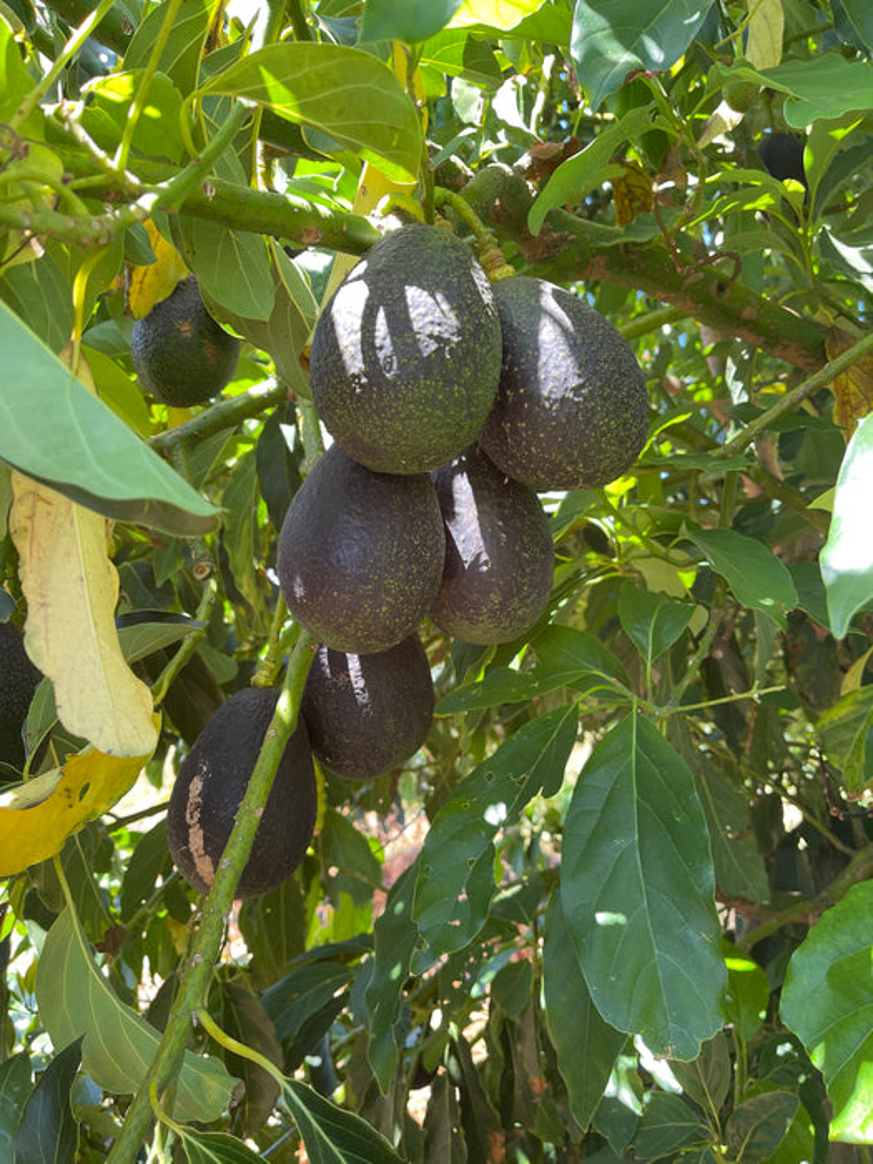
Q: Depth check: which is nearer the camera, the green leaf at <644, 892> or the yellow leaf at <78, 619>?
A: the yellow leaf
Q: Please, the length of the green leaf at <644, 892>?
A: ~15.2 centimeters
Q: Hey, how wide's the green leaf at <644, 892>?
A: ~6.7 centimeters
